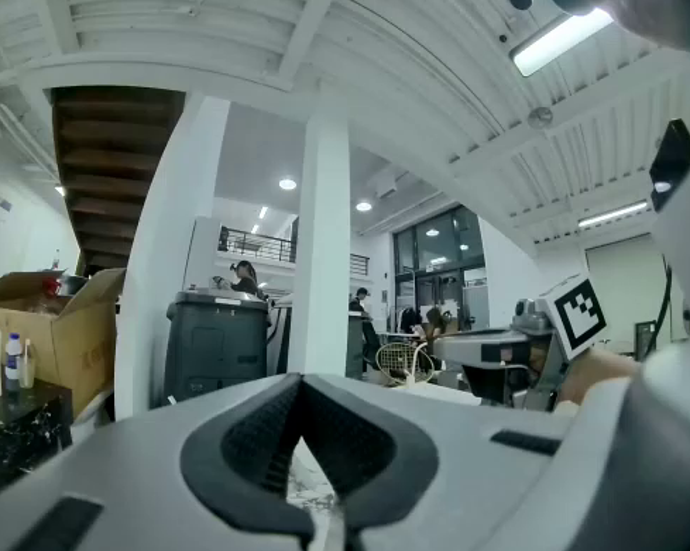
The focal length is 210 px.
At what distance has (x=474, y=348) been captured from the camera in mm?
206

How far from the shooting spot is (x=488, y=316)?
194.96 inches

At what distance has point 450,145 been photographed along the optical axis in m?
1.89

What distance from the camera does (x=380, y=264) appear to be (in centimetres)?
715.7

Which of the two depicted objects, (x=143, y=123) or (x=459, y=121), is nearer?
(x=143, y=123)

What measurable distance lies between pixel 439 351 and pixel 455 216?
683.7 cm

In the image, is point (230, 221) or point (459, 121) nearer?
point (459, 121)

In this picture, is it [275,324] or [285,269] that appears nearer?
[275,324]

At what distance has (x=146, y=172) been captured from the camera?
4.135 ft

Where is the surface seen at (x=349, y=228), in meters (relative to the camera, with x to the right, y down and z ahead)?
(0.025, -0.243, 1.104)

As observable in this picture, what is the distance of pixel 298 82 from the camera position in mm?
1157

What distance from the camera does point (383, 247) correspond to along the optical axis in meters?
7.24

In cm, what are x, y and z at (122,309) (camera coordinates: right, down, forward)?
(-99.6, 16.4, 63.4)

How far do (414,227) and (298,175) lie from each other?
4143 mm

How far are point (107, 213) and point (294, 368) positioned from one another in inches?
94.30

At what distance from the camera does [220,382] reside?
2.922 feet

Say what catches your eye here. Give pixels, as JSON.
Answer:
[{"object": "cardboard box", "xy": [62, 322]}]

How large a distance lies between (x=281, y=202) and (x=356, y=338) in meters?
5.86
